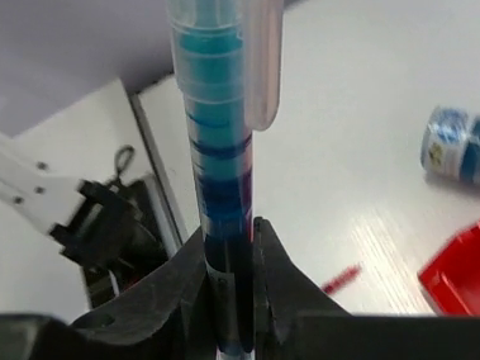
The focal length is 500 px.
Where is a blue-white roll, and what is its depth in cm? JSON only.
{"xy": [464, 147], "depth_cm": 46.8}
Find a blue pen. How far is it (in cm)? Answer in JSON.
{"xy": [213, 43], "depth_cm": 6.2}
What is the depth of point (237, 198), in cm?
8.4
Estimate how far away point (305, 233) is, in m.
0.543
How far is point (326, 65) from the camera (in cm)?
64.7
